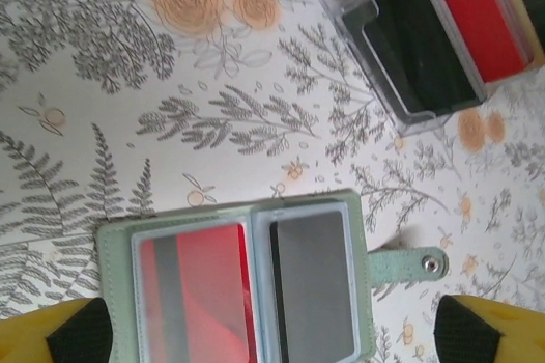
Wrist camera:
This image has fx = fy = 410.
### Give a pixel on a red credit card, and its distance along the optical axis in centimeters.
201,312, 19.2 cm

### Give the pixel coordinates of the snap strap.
408,263

